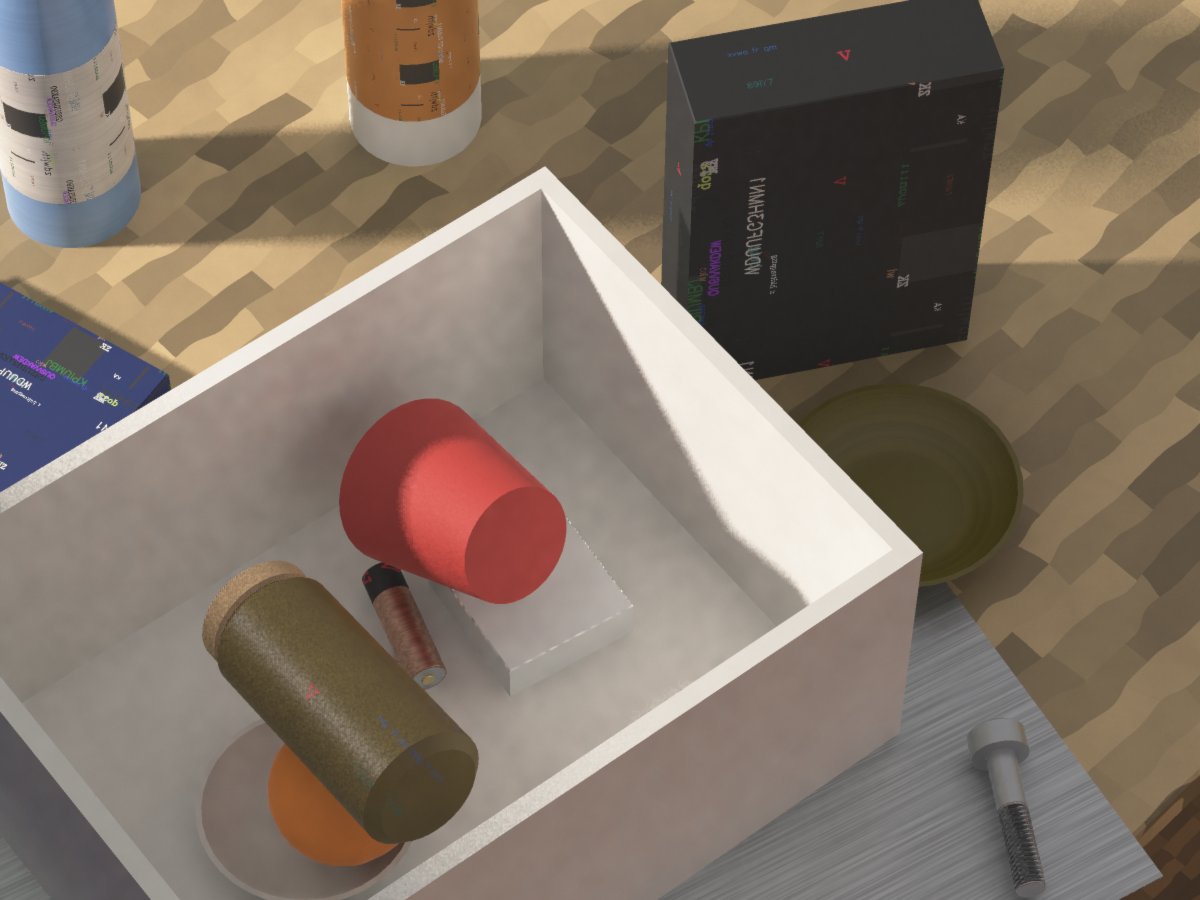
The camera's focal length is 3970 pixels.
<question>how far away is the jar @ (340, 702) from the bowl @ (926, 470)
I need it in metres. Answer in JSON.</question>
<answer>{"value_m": 0.41}</answer>
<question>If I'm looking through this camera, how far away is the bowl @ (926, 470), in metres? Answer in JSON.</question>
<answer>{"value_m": 2.14}</answer>
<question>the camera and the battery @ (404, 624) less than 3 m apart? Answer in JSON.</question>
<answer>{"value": true}</answer>
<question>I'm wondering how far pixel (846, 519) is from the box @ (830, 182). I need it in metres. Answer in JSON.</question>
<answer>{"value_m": 0.20}</answer>
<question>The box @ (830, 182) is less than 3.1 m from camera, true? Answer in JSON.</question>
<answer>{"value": true}</answer>
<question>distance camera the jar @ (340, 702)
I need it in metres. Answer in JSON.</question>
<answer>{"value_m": 1.88}</answer>
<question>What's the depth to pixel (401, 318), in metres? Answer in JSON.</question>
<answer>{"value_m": 2.04}</answer>
